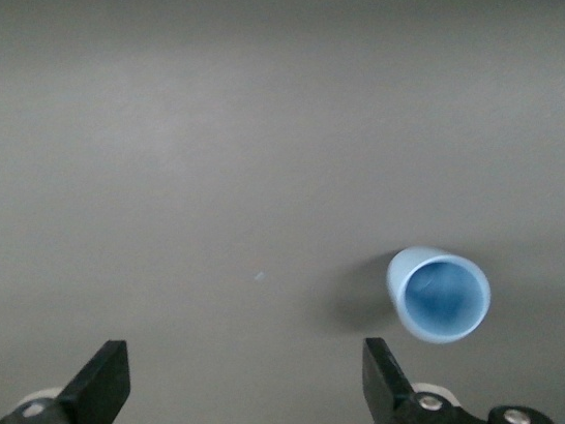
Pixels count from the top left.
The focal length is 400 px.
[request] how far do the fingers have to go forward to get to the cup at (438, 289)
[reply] 28.7cm
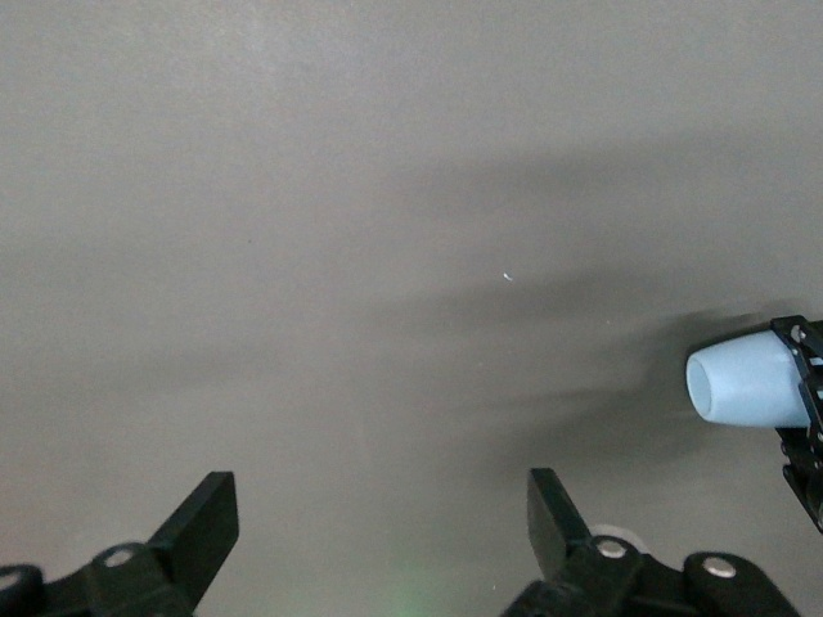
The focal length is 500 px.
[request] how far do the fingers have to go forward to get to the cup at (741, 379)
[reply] 19.3cm
